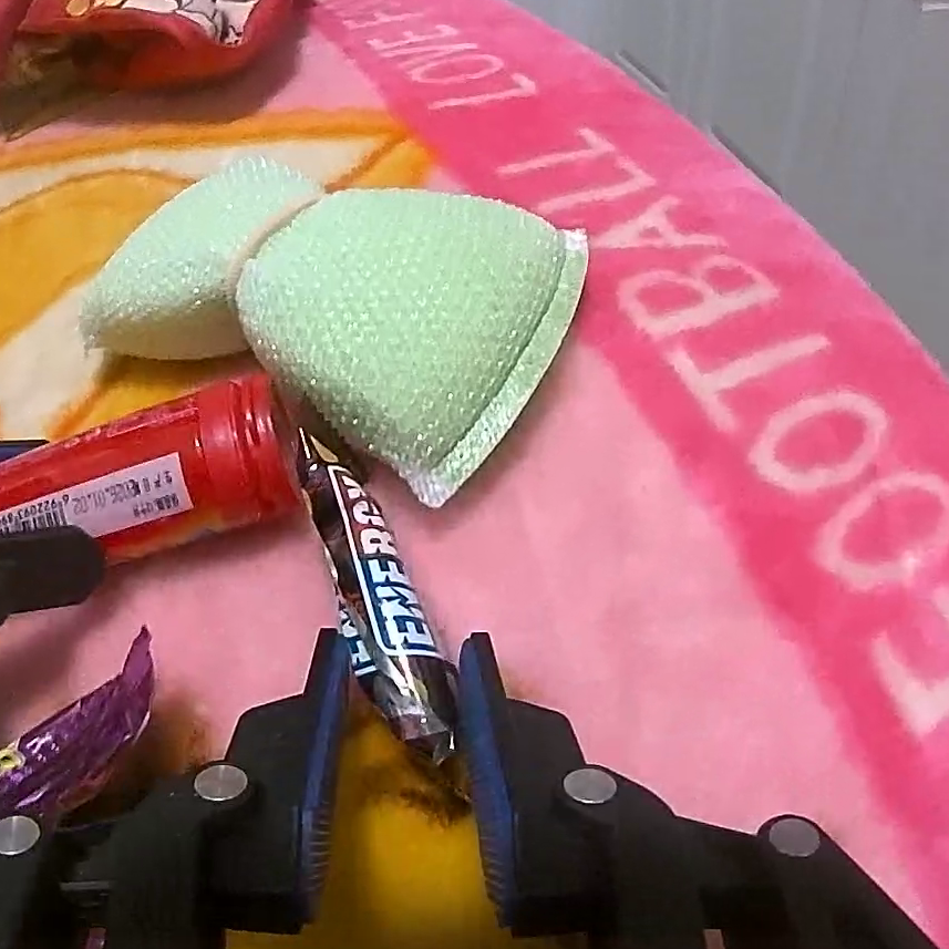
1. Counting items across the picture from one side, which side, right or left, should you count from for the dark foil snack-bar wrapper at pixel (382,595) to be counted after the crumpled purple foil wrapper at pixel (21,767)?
Left
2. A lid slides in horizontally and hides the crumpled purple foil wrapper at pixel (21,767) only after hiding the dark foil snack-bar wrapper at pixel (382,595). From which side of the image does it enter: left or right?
Right
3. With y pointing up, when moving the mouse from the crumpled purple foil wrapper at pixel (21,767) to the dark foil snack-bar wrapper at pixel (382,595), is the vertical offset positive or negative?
Positive
